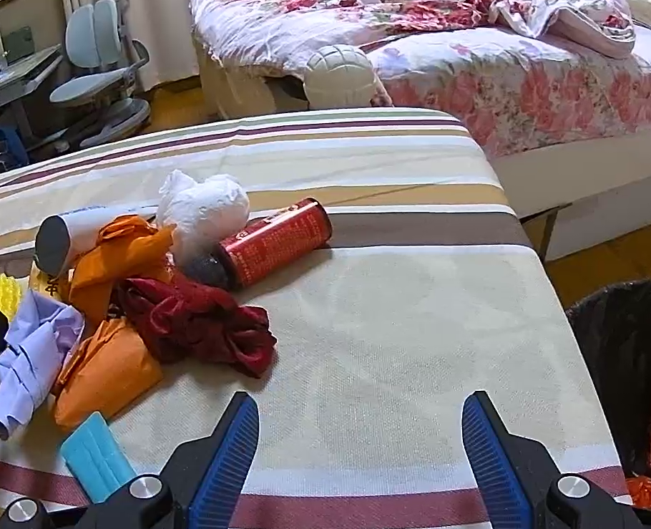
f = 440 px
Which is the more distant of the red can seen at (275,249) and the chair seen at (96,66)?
I'd go with the chair.
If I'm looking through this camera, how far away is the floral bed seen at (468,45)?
It's 62.6cm away.
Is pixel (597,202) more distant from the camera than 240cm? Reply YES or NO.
NO
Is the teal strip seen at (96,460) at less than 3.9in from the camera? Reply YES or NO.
NO
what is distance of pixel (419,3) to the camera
The camera is 73.1cm from pixel (419,3).
